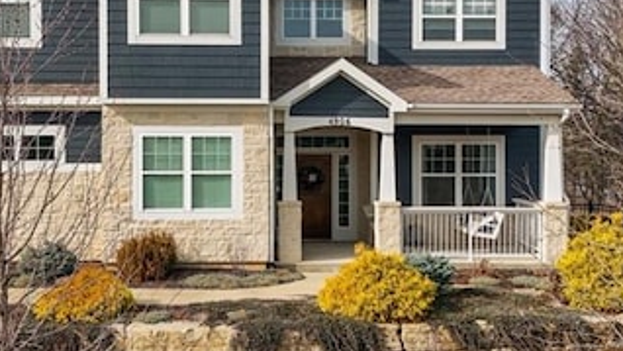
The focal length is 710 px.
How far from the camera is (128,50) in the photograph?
12.1 m

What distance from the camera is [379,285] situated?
859 centimetres

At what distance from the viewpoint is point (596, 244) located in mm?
9368

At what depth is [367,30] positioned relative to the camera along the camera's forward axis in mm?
15201

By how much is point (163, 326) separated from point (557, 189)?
8.10 m

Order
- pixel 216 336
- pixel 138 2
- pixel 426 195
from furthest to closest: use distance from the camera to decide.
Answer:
pixel 426 195 → pixel 138 2 → pixel 216 336

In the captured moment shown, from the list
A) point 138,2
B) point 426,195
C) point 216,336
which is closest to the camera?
point 216,336

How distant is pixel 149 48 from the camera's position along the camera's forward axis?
40.0 ft

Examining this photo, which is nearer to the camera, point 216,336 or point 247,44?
point 216,336

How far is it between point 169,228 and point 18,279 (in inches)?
112

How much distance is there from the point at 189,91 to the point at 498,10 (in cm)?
694

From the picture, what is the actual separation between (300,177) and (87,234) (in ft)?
34.0

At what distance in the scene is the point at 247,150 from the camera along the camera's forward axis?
12.6 m

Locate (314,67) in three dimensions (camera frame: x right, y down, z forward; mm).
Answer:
(50, -2200, 14501)

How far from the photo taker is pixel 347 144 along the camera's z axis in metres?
15.9

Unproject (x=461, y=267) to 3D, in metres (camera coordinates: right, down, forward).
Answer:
(2.63, 1.61, 12.76)

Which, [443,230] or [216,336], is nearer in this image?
[216,336]

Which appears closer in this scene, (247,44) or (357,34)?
(247,44)

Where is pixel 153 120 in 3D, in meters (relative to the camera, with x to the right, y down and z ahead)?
(-2.78, -0.97, 12.39)

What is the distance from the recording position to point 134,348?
8093 millimetres

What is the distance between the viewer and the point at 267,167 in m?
12.7

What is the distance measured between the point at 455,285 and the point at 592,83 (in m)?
13.4

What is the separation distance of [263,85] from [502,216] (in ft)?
16.2
